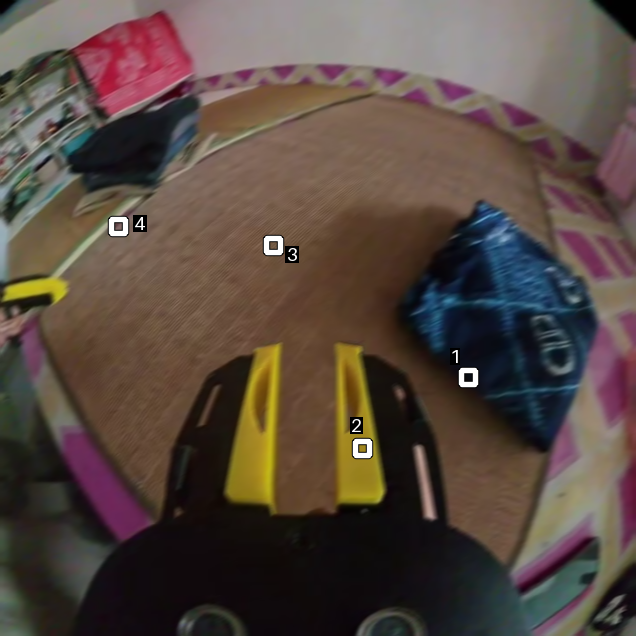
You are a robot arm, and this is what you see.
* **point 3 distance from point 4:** 40.3 centimeters
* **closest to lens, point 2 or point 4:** Point 2
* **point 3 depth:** 36.3 centimeters
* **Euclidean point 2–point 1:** 21.9 centimeters
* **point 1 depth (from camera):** 23.1 centimeters
